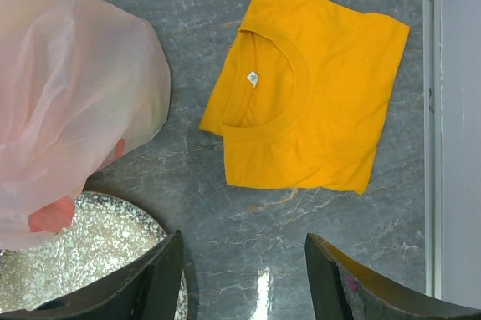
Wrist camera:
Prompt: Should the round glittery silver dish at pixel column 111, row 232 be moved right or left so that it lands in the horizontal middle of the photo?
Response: Right

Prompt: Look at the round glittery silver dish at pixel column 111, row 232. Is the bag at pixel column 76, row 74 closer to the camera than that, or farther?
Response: Closer

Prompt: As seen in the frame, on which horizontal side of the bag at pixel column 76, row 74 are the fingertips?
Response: Right

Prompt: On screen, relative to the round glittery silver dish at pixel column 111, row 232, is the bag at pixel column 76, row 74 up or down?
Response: Up

